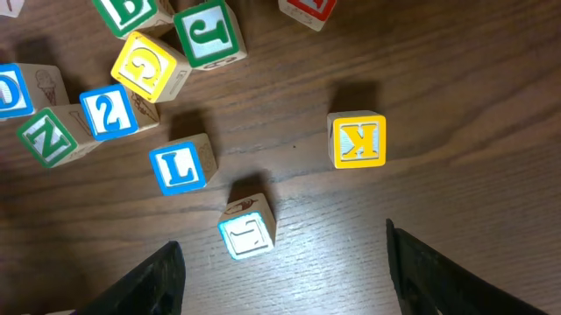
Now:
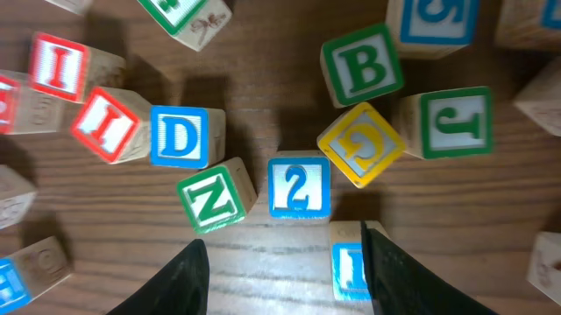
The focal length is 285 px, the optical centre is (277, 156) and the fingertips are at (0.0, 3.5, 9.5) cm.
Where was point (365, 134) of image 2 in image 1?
[144, 57]
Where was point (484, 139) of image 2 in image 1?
[231, 41]
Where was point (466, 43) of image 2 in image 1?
out of view
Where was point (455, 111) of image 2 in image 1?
[203, 23]
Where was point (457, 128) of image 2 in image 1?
[208, 37]
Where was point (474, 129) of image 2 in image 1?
[222, 35]
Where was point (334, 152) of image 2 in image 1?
[126, 79]
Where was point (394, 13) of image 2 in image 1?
out of view
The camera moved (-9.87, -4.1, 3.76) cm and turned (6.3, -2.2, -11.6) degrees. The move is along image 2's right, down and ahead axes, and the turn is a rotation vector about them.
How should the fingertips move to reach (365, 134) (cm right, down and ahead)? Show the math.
Match in image 1: (144, 57)
Lens distortion: small
Without the rotation = (144, 57) rotated by (-6.3, 2.2, 11.6) degrees = (180, 70)
Disparity in x = 180 - 365 = -185 px
Pixels from centre = 180 - 277 = -97 px
Depth = (focal length · move right - pixels from centre · move ahead) / disparity = (285 · (-9.87) - (-97) · 3.76) / (-185) = (-2812.95 - (-364.72)) / (-185) = -2448.23 / (-185) = 13.2 cm
Right of the camera = (x - centre x) · depth / focal length = (365 - 277) · 13.2 / 285 = 4.1 cm
Down from the camera = (y - centre y) · depth / focal length = (134 - 156) · 13.2 / 285 = -1.0 cm
From the fingertips = (right, down, depth) - fingertips = (4.1, -1.0, 13.2) - (0.0, 3.5, 9.5) = (4.1, -4.5, 3.7) cm
Between the fingers? no
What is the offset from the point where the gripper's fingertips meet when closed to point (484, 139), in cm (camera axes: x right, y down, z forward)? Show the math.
Match in image 1: (231, 41)
Lens distortion: small
Without the rotation = (231, 41) rotated by (-6.3, 2.2, 11.6) degrees = (264, 71)
Disparity in x = 264 - 484 = -220 px
Pixels from centre = 264 - 277 = -13 px
Depth = (focal length · move right - pixels from centre · move ahead) / disparity = (285 · (-9.87) - (-13) · 3.76) / (-220) = (-2812.95 - (-48.88)) / (-220) = -2764.07 / (-220) = 12.6 cm
Right of the camera = (x - centre x) · depth / focal length = (484 - 277) · 12.6 / 285 = 9.2 cm
Down from the camera = (y - centre y) · depth / focal length = (139 - 156) · 12.6 / 285 = -0.8 cm
From the fingertips = (right, down, depth) - fingertips = (9.2, -0.8, 12.6) - (0.0, 3.5, 9.5) = (9.2, -4.3, 3.1) cm
Between the fingers? no
